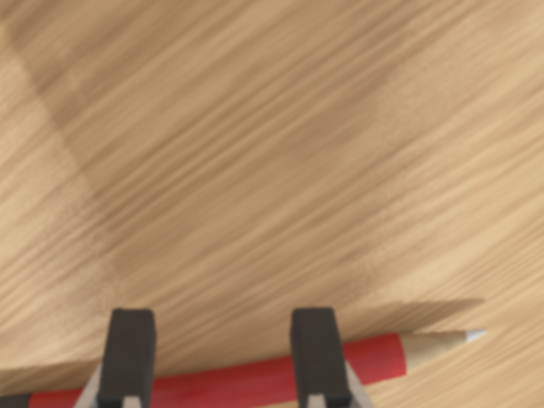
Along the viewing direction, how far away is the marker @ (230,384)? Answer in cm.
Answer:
Approx. 12.9 centimetres.
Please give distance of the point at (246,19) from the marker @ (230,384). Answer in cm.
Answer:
Approx. 8.6 centimetres.
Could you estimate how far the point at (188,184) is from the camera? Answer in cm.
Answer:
Approx. 10.6 centimetres.
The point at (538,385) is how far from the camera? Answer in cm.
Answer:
Approx. 16.9 centimetres.
